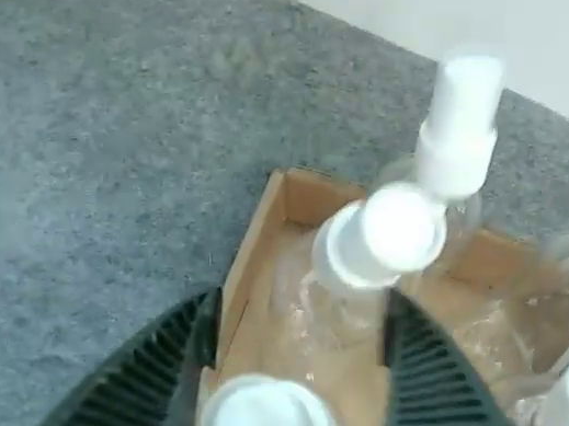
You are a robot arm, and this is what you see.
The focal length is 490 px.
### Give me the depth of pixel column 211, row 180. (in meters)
~0.277 m

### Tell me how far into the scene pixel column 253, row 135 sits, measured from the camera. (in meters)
~0.296 m

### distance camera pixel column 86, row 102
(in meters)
~0.297 m

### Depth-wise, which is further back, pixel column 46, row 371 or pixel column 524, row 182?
pixel column 524, row 182

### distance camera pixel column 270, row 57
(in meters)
~0.330 m

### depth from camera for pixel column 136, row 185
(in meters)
~0.271 m

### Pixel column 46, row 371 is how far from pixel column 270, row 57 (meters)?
~0.229 m

